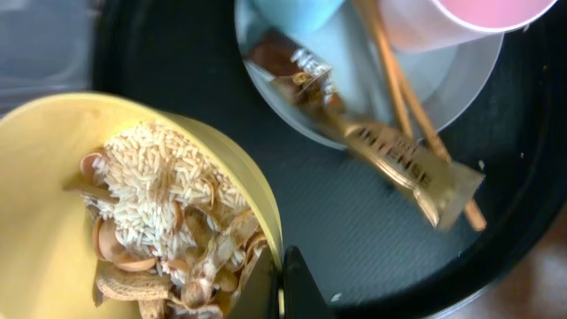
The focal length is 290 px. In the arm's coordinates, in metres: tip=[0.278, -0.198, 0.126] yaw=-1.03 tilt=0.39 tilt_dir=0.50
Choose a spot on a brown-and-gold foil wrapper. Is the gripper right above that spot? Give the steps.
Brown-and-gold foil wrapper: pixel (389, 159)
Going straight down, the gripper lands at: (279, 191)
Error right in the image ≈ 0.066 m
Error up in the image ≈ 0.029 m
Image right, in the arm's axes = (cos(yaw), sin(yaw)) = (cos(-1.03), sin(-1.03)) = (0.515, -0.857)
Image up, in the arm's axes = (-sin(yaw), cos(yaw)) = (0.857, 0.515)
Move = error right × image right + error up × image up = 0.066 × (0.515, -0.857) + 0.029 × (0.857, 0.515) = (0.059, -0.042) m
New position = tip + move = (0.278, -0.198) + (0.059, -0.042) = (0.337, -0.240) m
Distance to move = √(0.059² + (-0.042)²) = 0.072 m
Lined up (within 0.02 m)? 0.072 ≥ 0.02, so no
